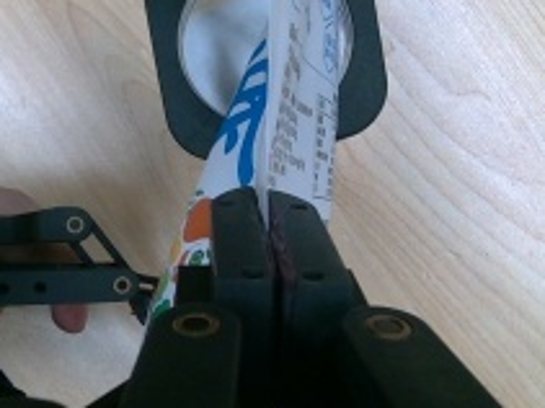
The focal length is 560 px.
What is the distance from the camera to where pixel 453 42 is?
0.886 ft

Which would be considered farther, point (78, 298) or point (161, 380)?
point (78, 298)

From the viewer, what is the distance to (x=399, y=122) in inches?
10.67

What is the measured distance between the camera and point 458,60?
0.888 ft

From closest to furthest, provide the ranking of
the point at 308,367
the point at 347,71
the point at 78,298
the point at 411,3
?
the point at 308,367 < the point at 78,298 < the point at 347,71 < the point at 411,3

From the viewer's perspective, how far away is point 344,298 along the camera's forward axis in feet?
0.265

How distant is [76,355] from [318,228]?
21.2 centimetres

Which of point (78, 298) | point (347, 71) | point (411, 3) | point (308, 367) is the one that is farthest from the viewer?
point (411, 3)

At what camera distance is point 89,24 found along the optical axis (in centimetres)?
26.0

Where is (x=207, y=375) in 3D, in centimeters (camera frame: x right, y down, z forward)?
(-0.7, 1.9, 6.2)

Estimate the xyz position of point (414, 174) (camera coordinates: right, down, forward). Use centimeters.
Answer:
(6.6, -1.4, 27.3)

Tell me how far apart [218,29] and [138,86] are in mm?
88

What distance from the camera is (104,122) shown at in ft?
0.863

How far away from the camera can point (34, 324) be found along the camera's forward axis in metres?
0.266

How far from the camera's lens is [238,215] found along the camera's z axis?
10.6 centimetres

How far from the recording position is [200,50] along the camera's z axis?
0.186 m

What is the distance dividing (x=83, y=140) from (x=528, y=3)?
215 millimetres

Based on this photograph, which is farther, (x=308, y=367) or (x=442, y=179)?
(x=442, y=179)

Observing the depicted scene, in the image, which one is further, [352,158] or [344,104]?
[352,158]

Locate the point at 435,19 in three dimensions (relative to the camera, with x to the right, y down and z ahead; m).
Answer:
(0.074, -0.085, 0.269)

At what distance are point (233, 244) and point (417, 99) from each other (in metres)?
0.201

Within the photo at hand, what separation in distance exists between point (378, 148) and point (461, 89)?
0.152 feet

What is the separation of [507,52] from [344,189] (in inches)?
3.80
